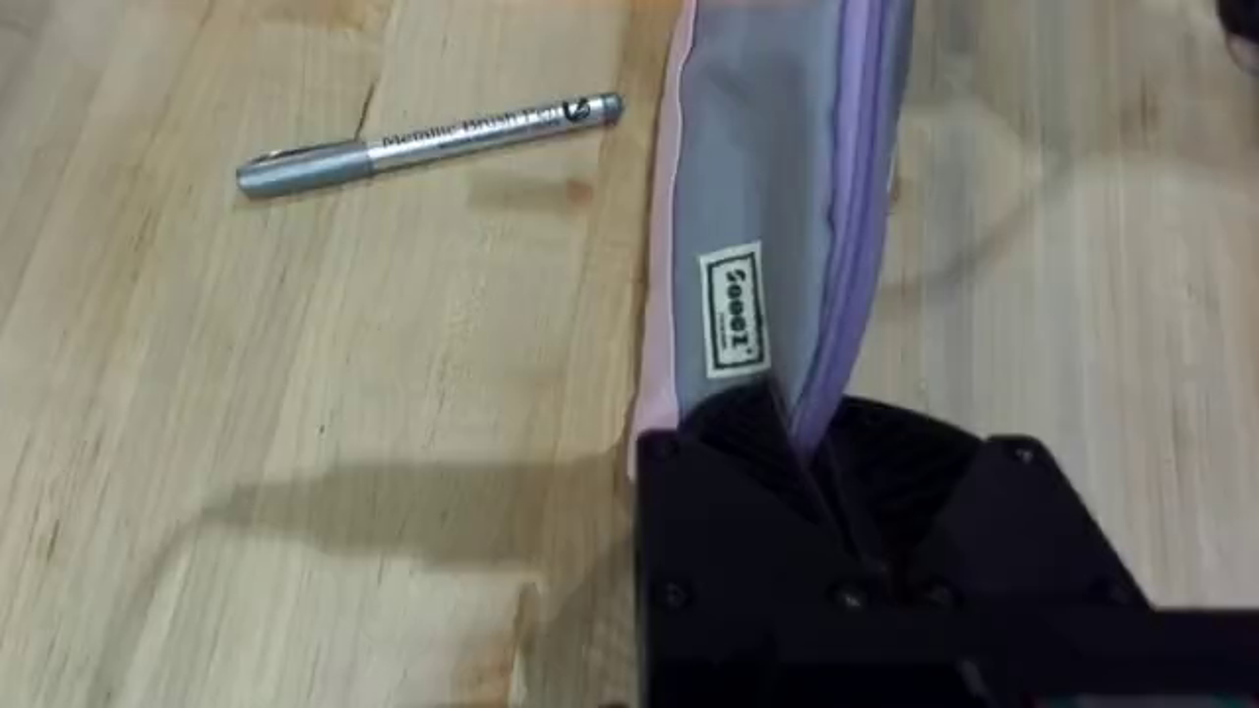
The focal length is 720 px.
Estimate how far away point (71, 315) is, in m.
0.238
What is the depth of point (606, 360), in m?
0.263
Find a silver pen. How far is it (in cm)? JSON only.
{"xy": [429, 142], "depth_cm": 26.8}
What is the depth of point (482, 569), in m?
0.237
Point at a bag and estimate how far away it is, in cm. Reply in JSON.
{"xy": [728, 309], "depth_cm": 20.1}
